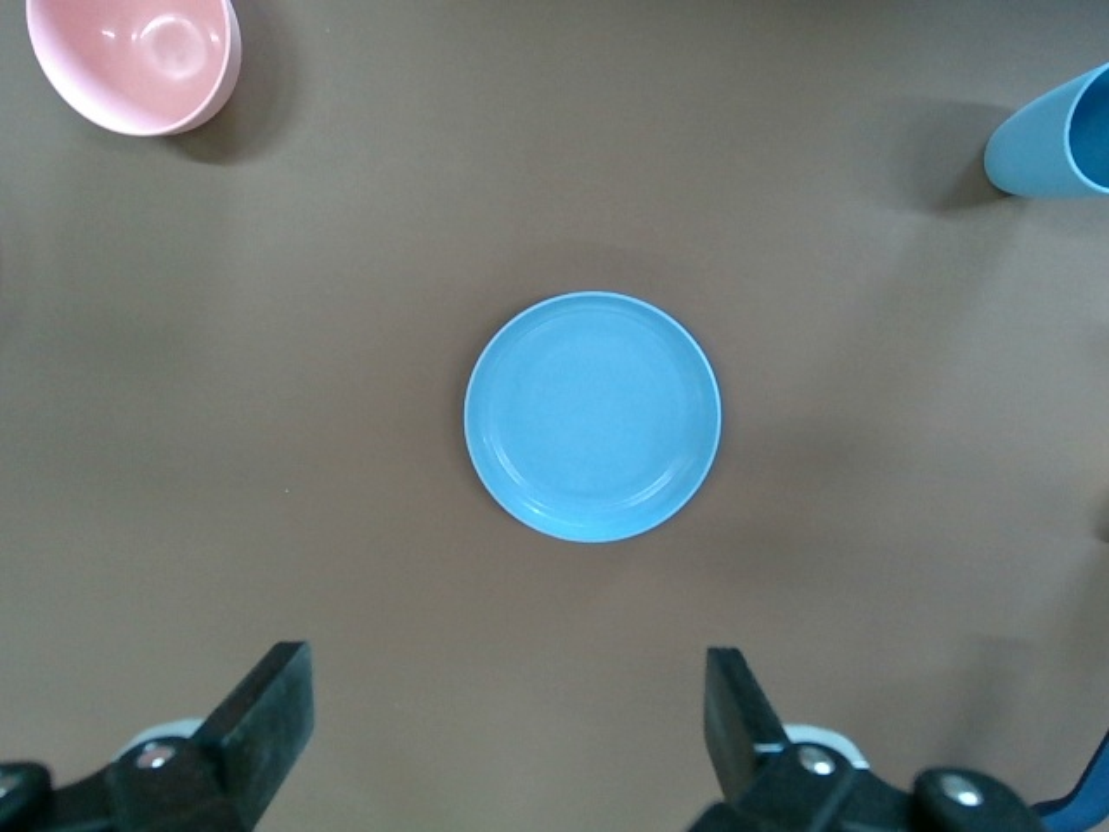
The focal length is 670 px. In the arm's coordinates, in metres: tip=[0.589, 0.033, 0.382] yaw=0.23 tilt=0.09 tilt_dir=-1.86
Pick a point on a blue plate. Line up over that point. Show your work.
Blue plate: pixel (591, 397)
Where the gripper would land: (560, 402)
Gap right in the image ≈ 0.025 m
Gap up in the image ≈ 0.004 m
Image right, in the arm's axes = (cos(yaw), sin(yaw)) = (cos(0.23), sin(0.23)) = (0.974, 0.228)
Image up, in the arm's axes = (-sin(yaw), cos(yaw)) = (-0.228, 0.974)
Move = gap right × image right + gap up × image up = 0.025 × (0.974, 0.228) + 0.004 × (-0.228, 0.974) = (0.023, 0.010) m
New position = tip + move = (0.589, 0.033) + (0.023, 0.010) = (0.612, 0.043) m
Length of the move = √(0.023² + 0.010²) = 0.025 m
Lined up before moving (within 0.02 m)? 0.025 ≥ 0.02, so no
